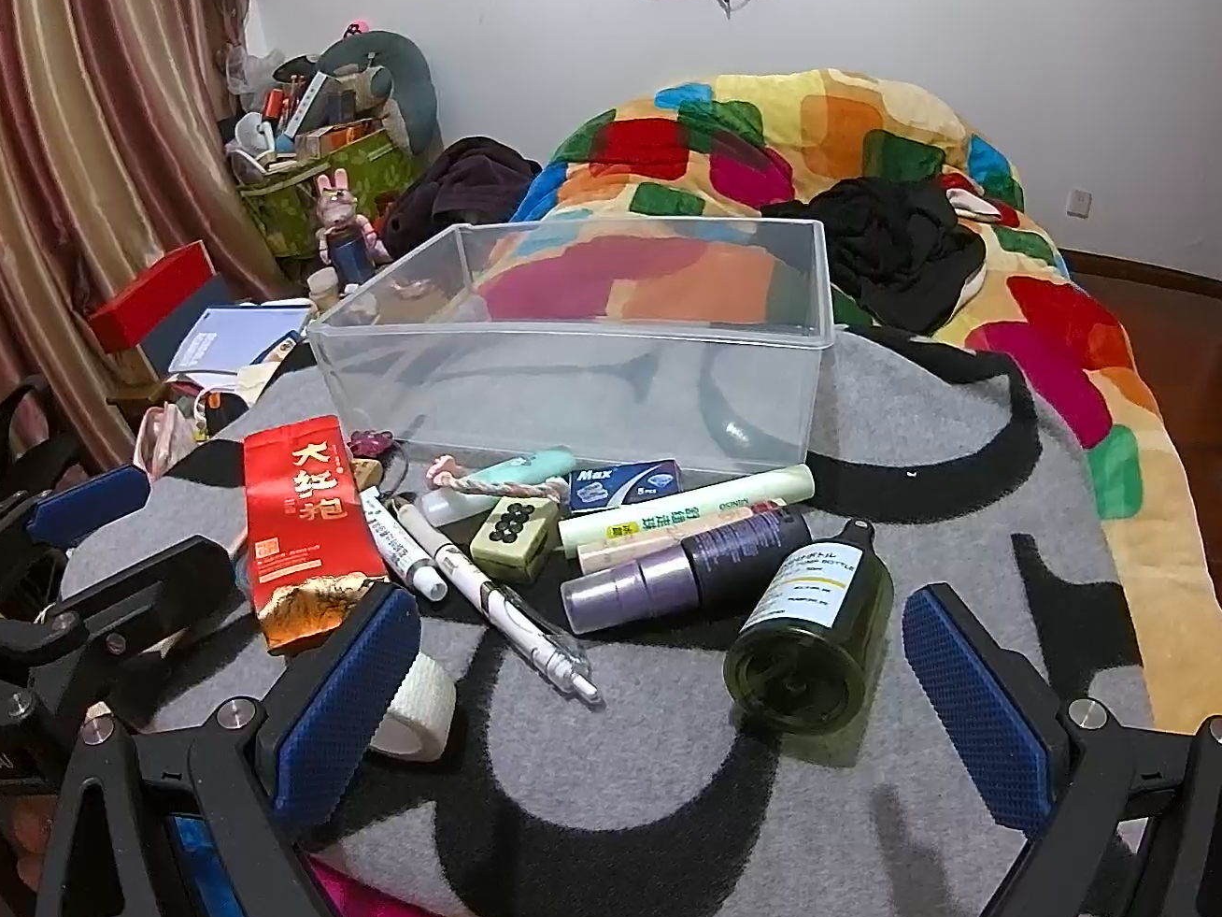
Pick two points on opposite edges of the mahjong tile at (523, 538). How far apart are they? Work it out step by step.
True size ≈ 2.9 cm
Opposite edges: (487, 519), (551, 554)
Size in pixels = √((551 − 487)² + (554 − 519)²) = 73 px
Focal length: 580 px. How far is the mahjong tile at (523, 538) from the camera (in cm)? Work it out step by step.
Depth = focal length × true size / size in pixels = 580 × 2.9 / 73 = 23.0 cm
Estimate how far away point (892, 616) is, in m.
0.192
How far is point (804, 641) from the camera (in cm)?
13.9
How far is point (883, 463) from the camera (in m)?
0.260
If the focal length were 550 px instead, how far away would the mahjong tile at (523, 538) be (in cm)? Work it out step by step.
Depth = focal length × true size / size in pixels = 550 × 2.9 / 73 = 21.8 cm
